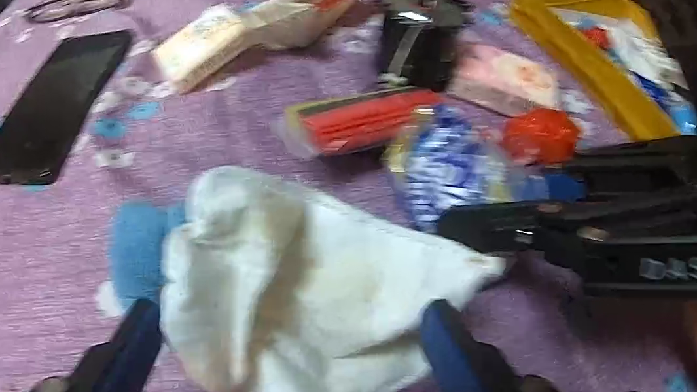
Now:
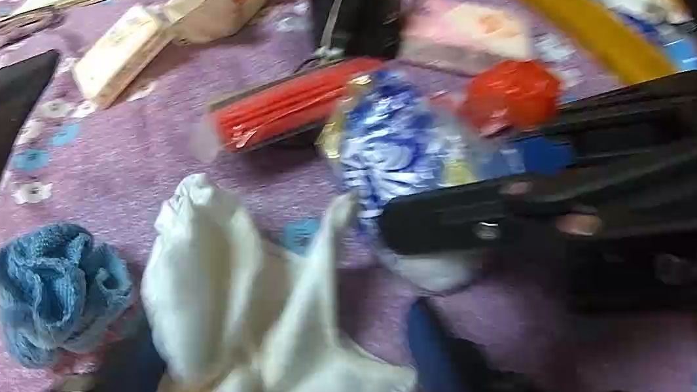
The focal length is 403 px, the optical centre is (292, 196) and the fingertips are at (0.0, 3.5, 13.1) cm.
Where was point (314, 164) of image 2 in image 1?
[379, 171]
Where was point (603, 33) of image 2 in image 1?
[619, 93]
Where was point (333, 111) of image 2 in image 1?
[400, 132]
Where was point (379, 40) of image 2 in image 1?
[433, 74]
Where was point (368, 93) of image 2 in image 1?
[431, 123]
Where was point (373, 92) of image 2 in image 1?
[435, 122]
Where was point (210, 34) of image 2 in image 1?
[285, 43]
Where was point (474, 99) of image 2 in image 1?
[511, 136]
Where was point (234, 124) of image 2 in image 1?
[326, 132]
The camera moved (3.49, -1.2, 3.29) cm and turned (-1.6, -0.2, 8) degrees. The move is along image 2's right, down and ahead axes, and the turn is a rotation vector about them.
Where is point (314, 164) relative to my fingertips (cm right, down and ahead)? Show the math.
In image 1: (379, 171)
Lens distortion: small
Without the rotation = (379, 171) rotated by (1.6, 0.2, -8) degrees = (376, 148)
Shift in x = 376 − 314 = 62 px
Pixels from centre = 376 − 292 = 84 px
Depth = (focal length × move right − pixels from centre × move ahead) / shift = (403 × 3.49 − 84 × 3.29) / 62 = (1406.47 − 276.36) / 62 = 1130.11 / 62 = 18.2 cm
Right of the camera = (x − centre x) × depth / focal length = (314 − 292) × 18.2 / 403 = 1.0 cm
Down from the camera = (y − centre y) × depth / focal length = (164 − 196) × 18.2 / 403 = -1.4 cm
From the fingertips = (right, down, depth) − fingertips = (1.0, -1.4, 18.2) − (0.0, 3.5, 13.1) = (1.0, -4.9, 5.1) cm
Is that point where the fingertips would close? no
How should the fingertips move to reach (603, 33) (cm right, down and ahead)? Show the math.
In image 1: (619, 93)
Lens distortion: too large to triangulate
Depth by eye ≈ 19.6 cm
Right of the camera ≈ 21.1 cm
Down from the camera ≈ -11.0 cm
From the fingertips = (right, down, depth) − fingertips = (21.1, -11.0, 19.6) − (0.0, 3.5, 13.1) = (21.1, -14.5, 6.5) cm
Is that point where the fingertips would close? no
